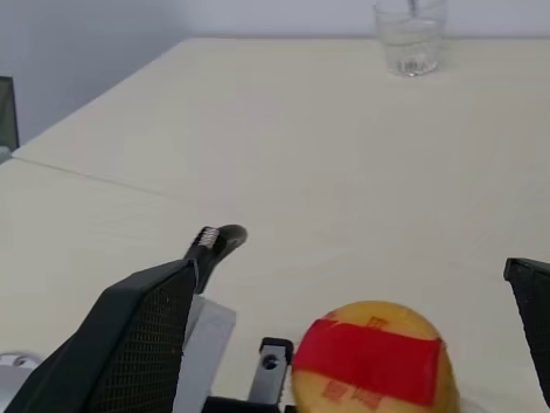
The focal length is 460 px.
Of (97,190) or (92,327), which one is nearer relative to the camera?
(92,327)

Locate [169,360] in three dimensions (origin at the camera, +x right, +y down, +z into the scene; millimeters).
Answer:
(-19, 28, 85)

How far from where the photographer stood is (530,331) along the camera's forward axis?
92 mm

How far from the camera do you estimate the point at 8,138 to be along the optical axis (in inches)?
34.79

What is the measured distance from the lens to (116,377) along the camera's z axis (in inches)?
2.54

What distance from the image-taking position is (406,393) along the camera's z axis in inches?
3.27

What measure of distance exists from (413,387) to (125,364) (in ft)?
0.168

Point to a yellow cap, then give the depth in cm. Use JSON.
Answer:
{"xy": [375, 398], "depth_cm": 8.3}

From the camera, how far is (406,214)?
39.6 centimetres

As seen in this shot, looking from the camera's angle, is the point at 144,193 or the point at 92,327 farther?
the point at 144,193

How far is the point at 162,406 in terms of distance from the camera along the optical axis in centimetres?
8.1

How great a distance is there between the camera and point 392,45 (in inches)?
23.30

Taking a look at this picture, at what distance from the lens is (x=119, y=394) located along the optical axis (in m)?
0.066

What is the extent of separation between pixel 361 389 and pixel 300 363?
0.015 m

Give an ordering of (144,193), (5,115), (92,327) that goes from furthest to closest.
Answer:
(5,115) > (144,193) > (92,327)

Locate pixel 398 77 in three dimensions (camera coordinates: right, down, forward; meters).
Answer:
(0.155, -0.161, 0.586)
